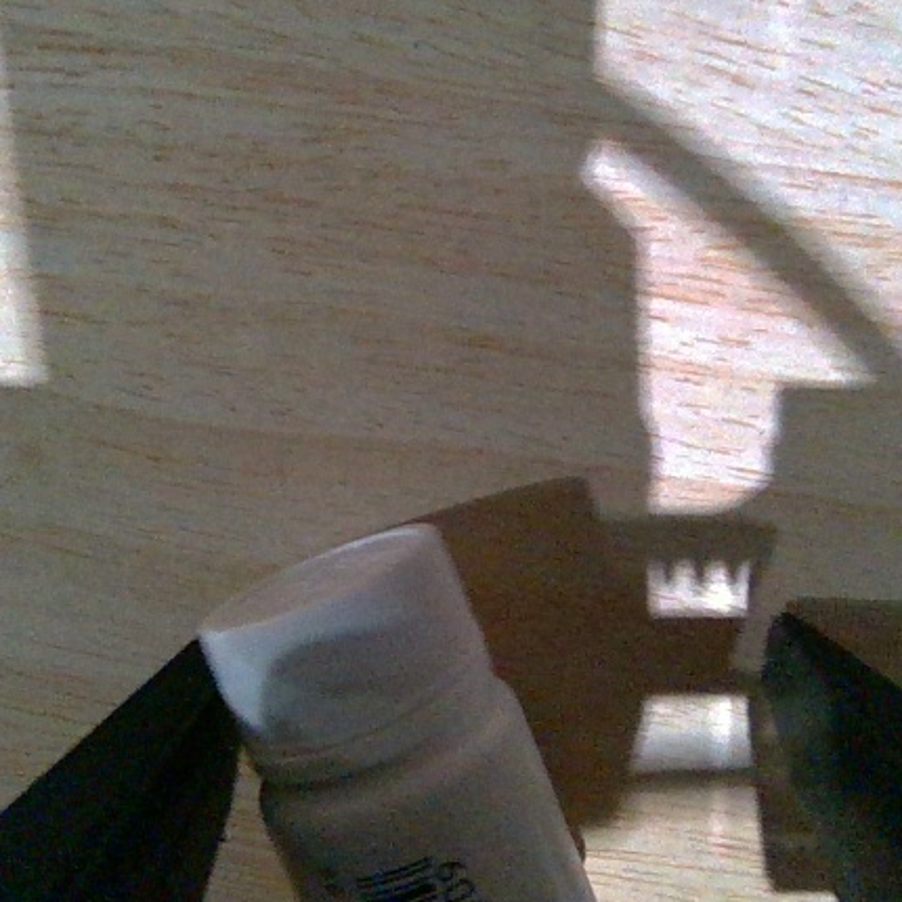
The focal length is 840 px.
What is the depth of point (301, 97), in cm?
9.7
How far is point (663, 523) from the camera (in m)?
0.104
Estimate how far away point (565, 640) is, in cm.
10.7
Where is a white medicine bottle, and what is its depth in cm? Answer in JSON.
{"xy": [418, 827], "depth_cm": 7.8}
